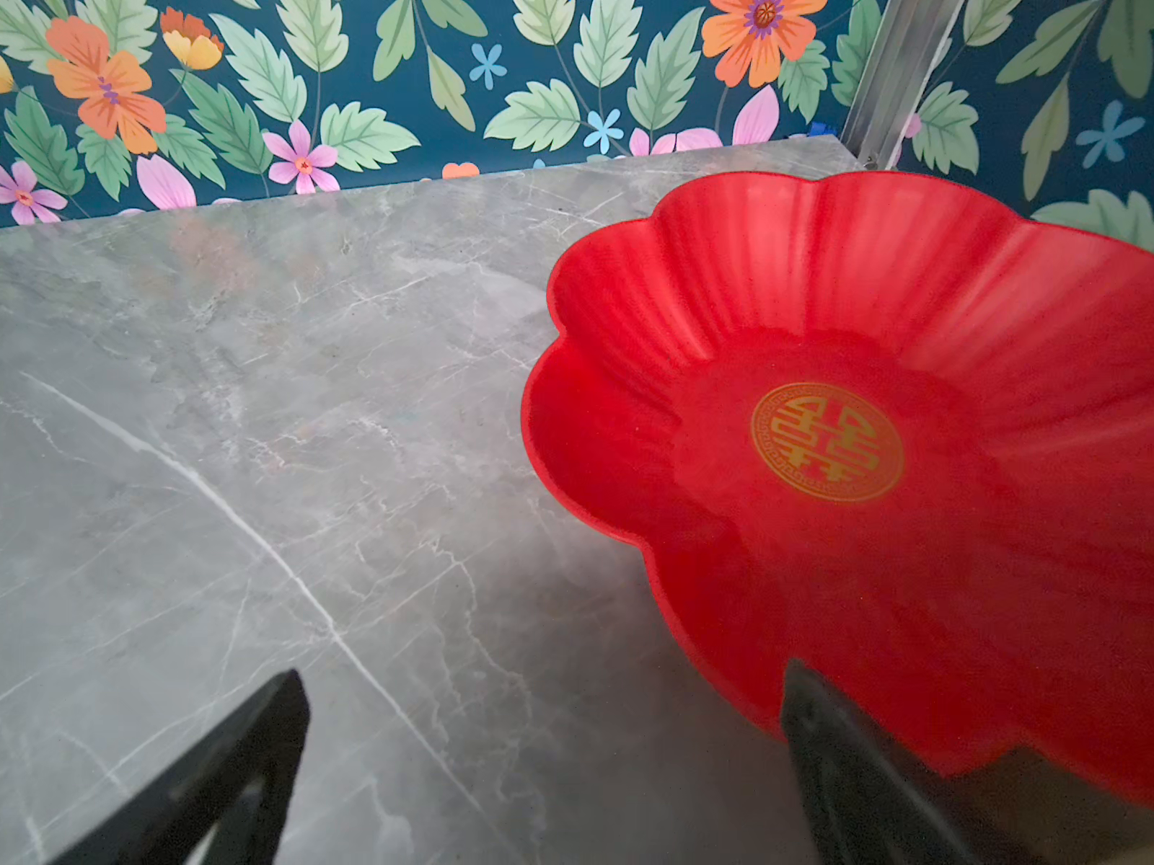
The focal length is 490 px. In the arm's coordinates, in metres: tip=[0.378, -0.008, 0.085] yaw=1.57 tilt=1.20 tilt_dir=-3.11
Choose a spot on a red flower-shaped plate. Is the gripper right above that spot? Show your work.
Red flower-shaped plate: at (864, 391)
Spot straight below the gripper: (556, 764)
Gap right in the image ≈ 0.146 m
Gap up in the image ≈ 0.131 m
Image right, in the arm's axes = (cos(yaw), sin(yaw)) = (cos(1.57), sin(1.57)) = (0.001, 1.000)
Image up, in the arm's axes = (-sin(yaw), cos(yaw)) = (-1.000, 0.001)
Move = gap right · image right + gap up · image up = 0.146 · (0.001, 1.000) + 0.131 · (-1.000, 0.001) = (-0.131, 0.146) m
New position = tip + move = (0.378, -0.008) + (-0.131, 0.146) = (0.247, 0.138) m
Length of the move = √((-0.131)² + 0.146²) = 0.196 m
Lined up (within 0.02 m)? 0.196 ≥ 0.02, so no
